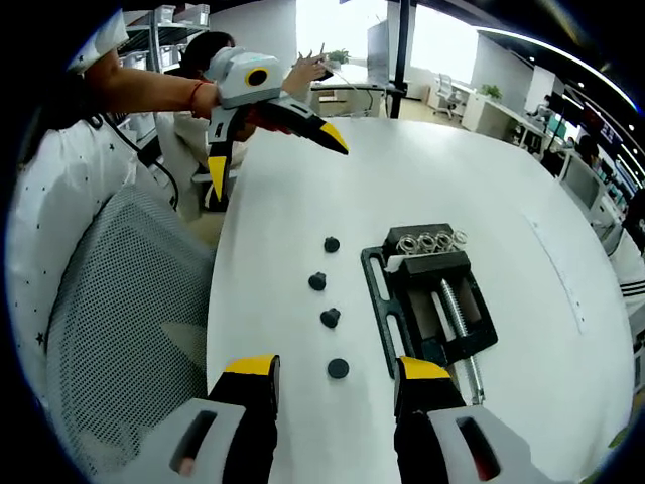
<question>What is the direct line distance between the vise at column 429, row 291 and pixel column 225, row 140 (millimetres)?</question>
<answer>274 mm</answer>
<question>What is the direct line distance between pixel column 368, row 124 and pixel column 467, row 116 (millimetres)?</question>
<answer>3778 mm</answer>
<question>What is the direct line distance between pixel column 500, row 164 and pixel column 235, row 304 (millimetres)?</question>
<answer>744 mm</answer>
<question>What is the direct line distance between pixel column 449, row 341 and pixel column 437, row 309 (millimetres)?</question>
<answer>47 mm</answer>
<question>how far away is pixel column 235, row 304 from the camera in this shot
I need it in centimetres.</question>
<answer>21.6 cm</answer>
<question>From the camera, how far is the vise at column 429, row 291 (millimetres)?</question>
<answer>203 mm</answer>
